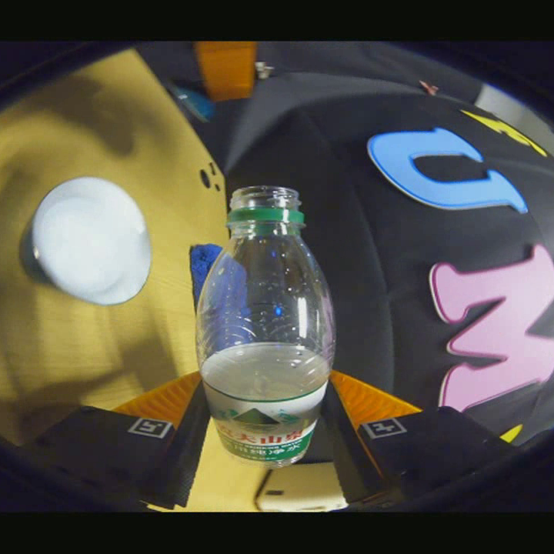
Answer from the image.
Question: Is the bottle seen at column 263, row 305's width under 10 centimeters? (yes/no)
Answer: yes

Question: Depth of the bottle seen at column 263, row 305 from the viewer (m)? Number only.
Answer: 0.099

